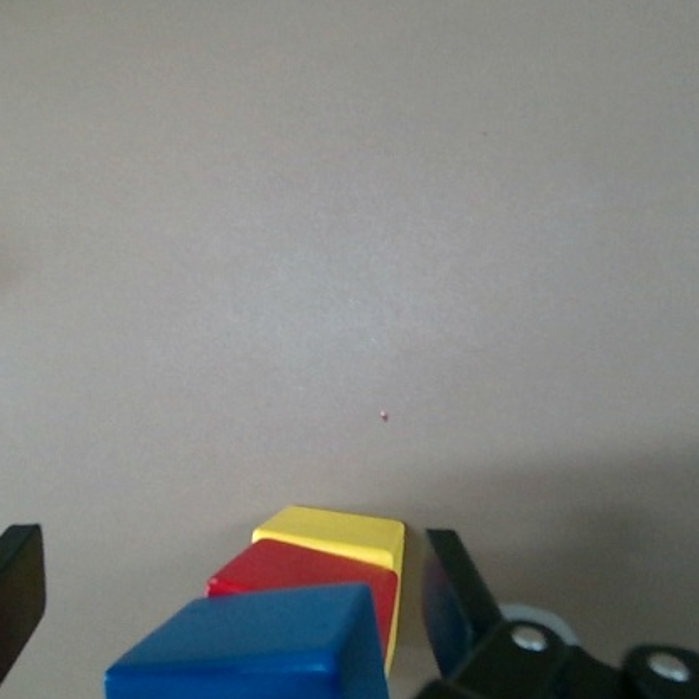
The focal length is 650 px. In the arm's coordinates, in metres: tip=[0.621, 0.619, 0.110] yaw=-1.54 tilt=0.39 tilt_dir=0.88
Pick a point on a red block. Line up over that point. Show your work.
Red block: at (270, 566)
Going straight down, the gripper lands at: (336, 487)
Gap right in the image ≈ -0.002 m
Gap up in the image ≈ -0.012 m
Image right, in the arm's axes = (cos(yaw), sin(yaw)) = (cos(-1.54), sin(-1.54)) = (0.031, -1.000)
Image up, in the arm's axes = (-sin(yaw), cos(yaw)) = (1.000, 0.031)
Move = gap right × image right + gap up × image up = -0.002 × (0.031, -1.000) + (-0.012) × (1.000, 0.031) = (-0.012, 0.002) m
New position = tip + move = (0.621, 0.619) + (-0.012, 0.002) = (0.609, 0.621) m
Distance to move = √((-0.012)² + 0.002²) = 0.012 m
Lined up to begin with (within 0.02 m)? 0.012 < 0.02, so yes
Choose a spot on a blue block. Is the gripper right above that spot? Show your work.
Blue block: at (270, 650)
Going straight down, the gripper lands at: (336, 487)
Gap right in the image ≈ 0.019 m (measured in the arm's xy plane; from this camera angle, the point appears left of the landing spot)
Gap up in the image ≈ -0.011 m
Image right, in the arm's axes = (cos(yaw), sin(yaw)) = (cos(-1.54), sin(-1.54)) = (0.031, -1.000)
Image up, in the arm's axes = (-sin(yaw), cos(yaw)) = (1.000, 0.031)
Move = gap right × image right + gap up × image up = 0.019 × (0.031, -1.000) + (-0.011) × (1.000, 0.031) = (-0.010, -0.019) m
New position = tip + move = (0.621, 0.619) + (-0.010, -0.019) = (0.611, 0.600) m
Distance to move = √((-0.010)² + (-0.019)²) = 0.021 m
Lined up (within 0.02 m)? 0.021 ≥ 0.02, so no
